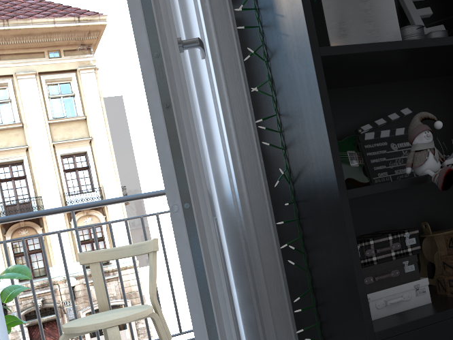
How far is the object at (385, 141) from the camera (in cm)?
162.4
